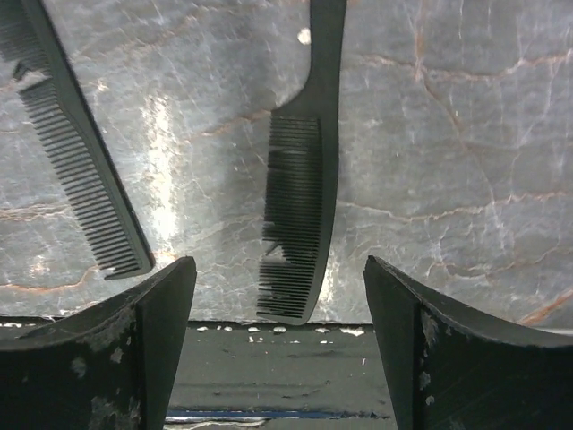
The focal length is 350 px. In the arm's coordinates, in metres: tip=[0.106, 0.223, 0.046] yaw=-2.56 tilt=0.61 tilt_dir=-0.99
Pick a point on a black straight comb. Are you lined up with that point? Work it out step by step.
Black straight comb: pixel (56, 107)
Going straight down, the gripper lands at: (280, 236)
Gap right in the picture: about -0.106 m
Gap up in the picture: about 0.066 m
Picture right, in the arm's axes = (cos(yaw), sin(yaw)) = (cos(-2.56), sin(-2.56)) = (-0.836, -0.549)
Picture up, in the arm's axes = (-sin(yaw), cos(yaw)) = (0.549, -0.836)
Move = gap right * picture right + gap up * picture up = -0.106 * (-0.836, -0.549) + 0.066 * (0.549, -0.836) = (0.125, 0.003) m
Goal = tip + move = (0.106, 0.223) + (0.125, 0.003) = (0.231, 0.226) m
Length of the move = sqrt(0.125^2 + 0.003^2) = 0.125 m
Lined up (within 0.02 m)? 0.125 >= 0.02, so no
